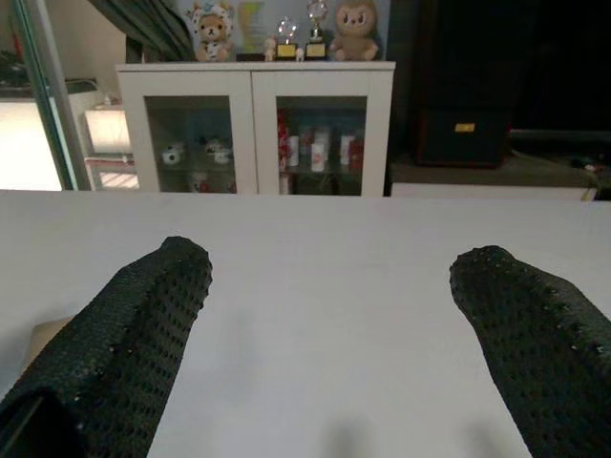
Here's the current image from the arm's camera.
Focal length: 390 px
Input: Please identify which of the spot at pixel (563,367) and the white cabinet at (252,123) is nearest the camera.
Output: The spot at pixel (563,367)
